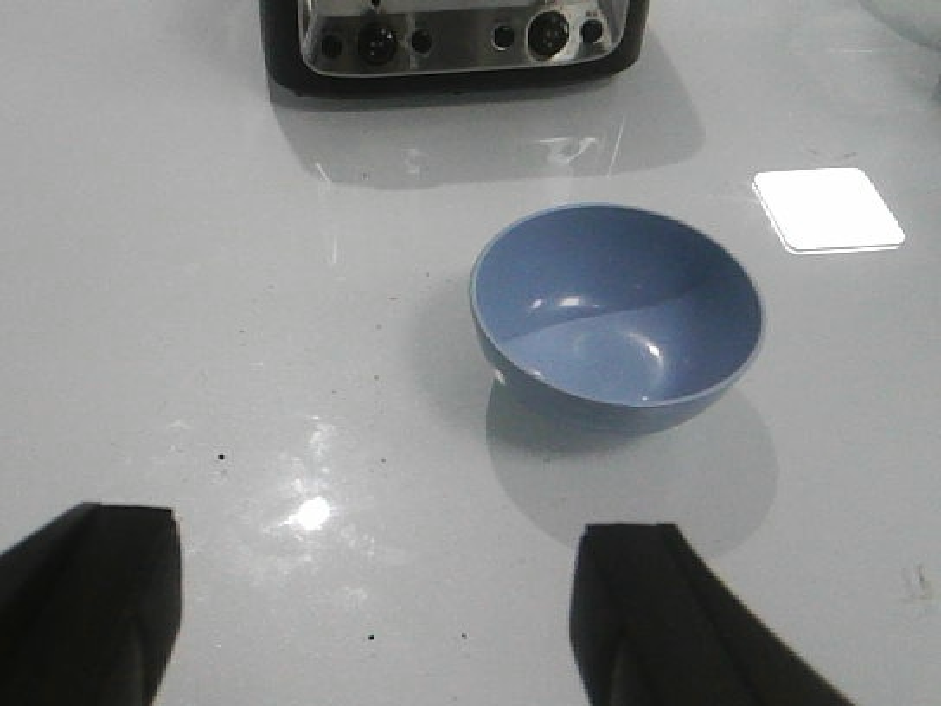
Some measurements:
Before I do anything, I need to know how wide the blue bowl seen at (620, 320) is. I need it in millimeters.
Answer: roughly 131 mm
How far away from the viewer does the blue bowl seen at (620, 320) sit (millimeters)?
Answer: roughly 452 mm
